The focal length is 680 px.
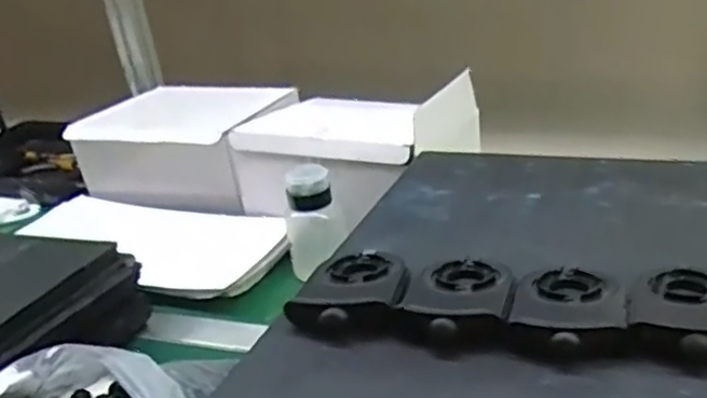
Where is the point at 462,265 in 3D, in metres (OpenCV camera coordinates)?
(0.065, 0.040, 0.395)

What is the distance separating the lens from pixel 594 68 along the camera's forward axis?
1645mm

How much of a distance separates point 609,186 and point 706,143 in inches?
50.90

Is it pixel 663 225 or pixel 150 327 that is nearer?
pixel 663 225

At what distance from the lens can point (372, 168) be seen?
78.1 cm

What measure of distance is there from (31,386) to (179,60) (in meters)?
0.77

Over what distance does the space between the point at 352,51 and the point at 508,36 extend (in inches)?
15.56

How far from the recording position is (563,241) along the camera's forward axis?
0.42m

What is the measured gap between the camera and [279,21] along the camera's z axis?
54.72 inches

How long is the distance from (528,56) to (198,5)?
81.8cm

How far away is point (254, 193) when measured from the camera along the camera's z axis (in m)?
0.87

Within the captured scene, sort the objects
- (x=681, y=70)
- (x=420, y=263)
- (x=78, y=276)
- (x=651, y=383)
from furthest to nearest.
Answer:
1. (x=681, y=70)
2. (x=78, y=276)
3. (x=420, y=263)
4. (x=651, y=383)

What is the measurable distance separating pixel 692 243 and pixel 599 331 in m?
0.13

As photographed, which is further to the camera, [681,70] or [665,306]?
[681,70]

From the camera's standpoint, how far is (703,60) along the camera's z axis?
1.55 m

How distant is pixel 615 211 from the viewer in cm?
44.3

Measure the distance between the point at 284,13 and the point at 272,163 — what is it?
25.15 inches

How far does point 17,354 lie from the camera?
0.57 meters

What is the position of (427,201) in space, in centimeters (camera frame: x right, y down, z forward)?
(5.6, 0.2, 50.3)

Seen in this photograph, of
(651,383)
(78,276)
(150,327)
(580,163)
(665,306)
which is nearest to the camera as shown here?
(651,383)

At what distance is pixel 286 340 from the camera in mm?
361

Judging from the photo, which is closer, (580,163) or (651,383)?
(651,383)

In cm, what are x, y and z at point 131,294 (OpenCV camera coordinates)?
(-21.1, 9.4, 67.9)
